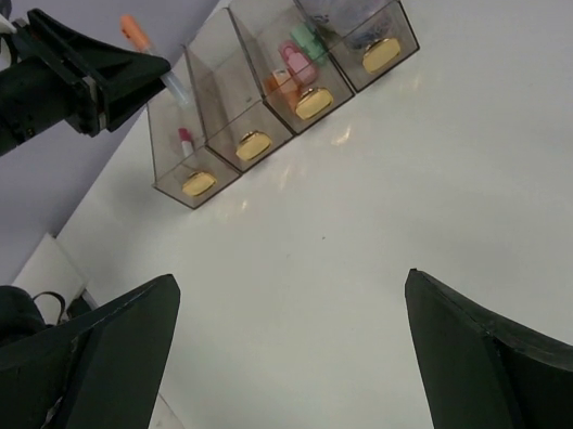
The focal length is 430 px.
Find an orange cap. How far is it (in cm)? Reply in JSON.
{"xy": [131, 28], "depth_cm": 43.2}
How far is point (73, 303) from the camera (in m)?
0.577
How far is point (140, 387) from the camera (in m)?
0.114
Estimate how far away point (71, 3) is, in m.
0.594
